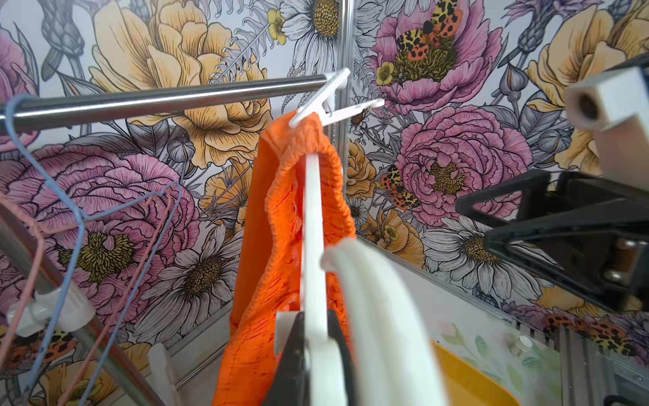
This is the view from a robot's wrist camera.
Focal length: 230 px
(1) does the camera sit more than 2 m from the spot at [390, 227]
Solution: no
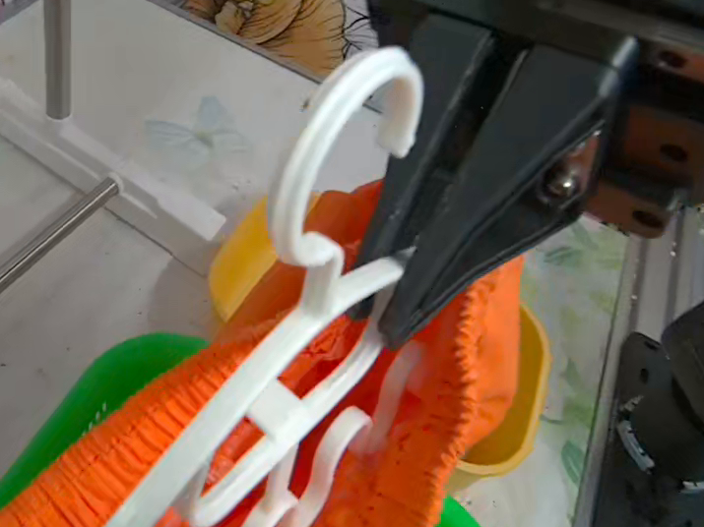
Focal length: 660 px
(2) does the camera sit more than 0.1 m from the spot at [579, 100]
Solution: yes
